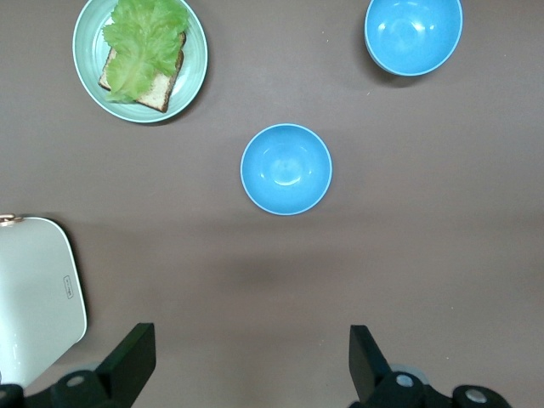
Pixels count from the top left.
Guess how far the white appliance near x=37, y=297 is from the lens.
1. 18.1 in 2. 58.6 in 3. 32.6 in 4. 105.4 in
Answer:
1
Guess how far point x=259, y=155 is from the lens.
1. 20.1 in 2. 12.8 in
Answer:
1
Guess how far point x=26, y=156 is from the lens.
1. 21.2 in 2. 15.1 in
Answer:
1
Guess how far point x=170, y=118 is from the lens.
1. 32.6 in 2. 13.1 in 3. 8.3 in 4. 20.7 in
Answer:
4
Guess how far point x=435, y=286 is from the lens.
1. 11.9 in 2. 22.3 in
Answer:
2
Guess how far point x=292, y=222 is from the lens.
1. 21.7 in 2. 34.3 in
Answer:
1
